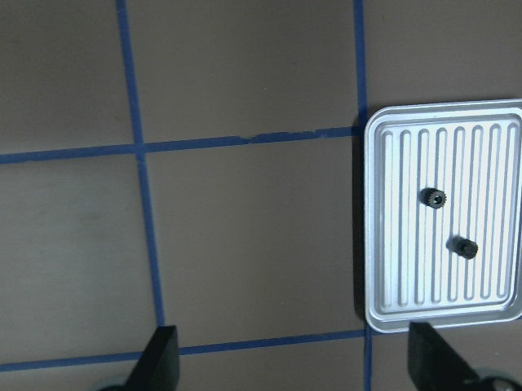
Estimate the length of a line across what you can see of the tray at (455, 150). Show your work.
Physical span ≈ 26.2 cm
Opposite edges: (443, 103), (443, 326)
Span in pixels = 326 − 103 = 223 px
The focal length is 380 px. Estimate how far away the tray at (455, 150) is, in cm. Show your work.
Distance = focal length × physical span ÷ span in pixels = 380 × 26.2 ÷ 223 = 44.6 cm
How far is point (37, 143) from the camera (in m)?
0.398
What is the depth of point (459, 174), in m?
0.425
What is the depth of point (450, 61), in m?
0.404
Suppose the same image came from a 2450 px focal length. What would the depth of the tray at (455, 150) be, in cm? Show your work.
Distance = focal length × physical span ÷ span in pixels = 2450 × 26.2 ÷ 223 = 287.8 cm
